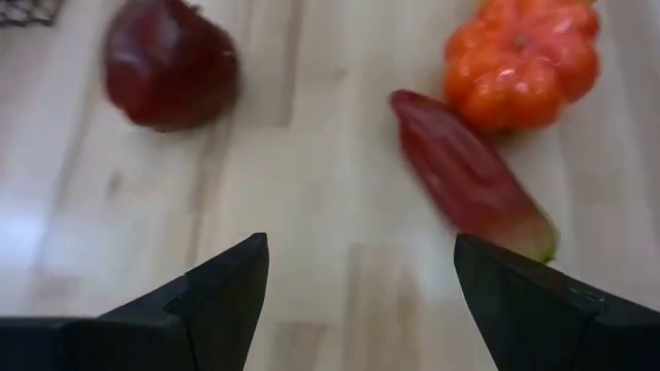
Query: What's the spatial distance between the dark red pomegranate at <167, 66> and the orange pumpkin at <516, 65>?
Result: 189 mm.
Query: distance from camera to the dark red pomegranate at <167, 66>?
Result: 190 mm.
